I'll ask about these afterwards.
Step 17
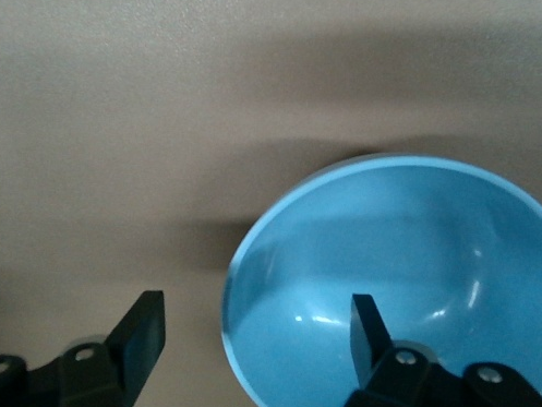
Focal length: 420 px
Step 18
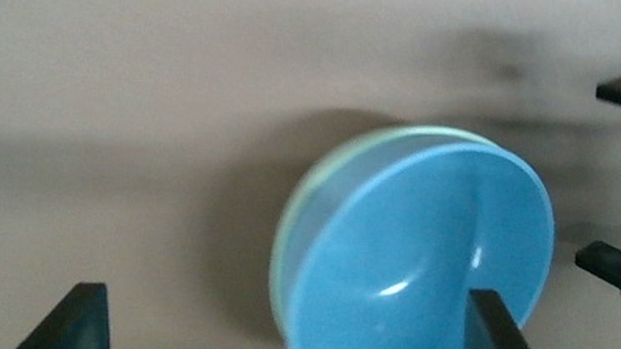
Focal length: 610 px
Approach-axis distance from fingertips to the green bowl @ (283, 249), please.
It's 8.6 cm.

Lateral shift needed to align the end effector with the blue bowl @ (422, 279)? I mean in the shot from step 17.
It's 7.7 cm to the right.

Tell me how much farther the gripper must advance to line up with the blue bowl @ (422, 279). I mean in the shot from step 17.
I'd say 4.0 cm.

